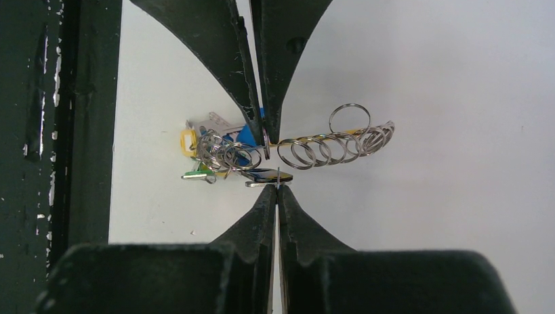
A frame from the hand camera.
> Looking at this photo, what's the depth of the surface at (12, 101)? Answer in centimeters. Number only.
22.4
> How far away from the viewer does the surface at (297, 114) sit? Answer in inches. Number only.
11.9
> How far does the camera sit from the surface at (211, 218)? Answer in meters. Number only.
0.275
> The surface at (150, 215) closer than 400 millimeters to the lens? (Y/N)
Y
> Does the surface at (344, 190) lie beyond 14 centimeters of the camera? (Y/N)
Y
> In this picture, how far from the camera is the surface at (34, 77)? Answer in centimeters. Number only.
22.7
